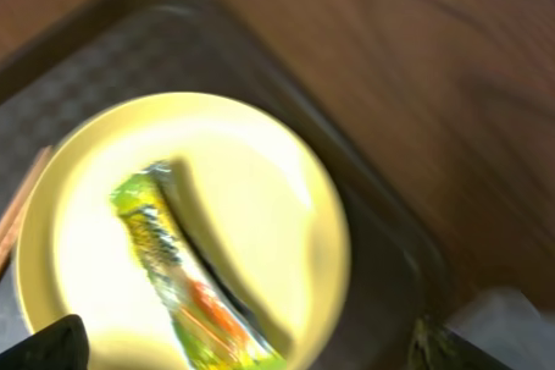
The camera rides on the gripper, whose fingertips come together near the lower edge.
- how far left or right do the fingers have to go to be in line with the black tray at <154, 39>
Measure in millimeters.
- 60 mm to the left
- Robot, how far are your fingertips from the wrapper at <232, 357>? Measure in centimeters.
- approximately 13.8 cm
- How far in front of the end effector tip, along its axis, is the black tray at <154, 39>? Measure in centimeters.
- approximately 20.8 cm
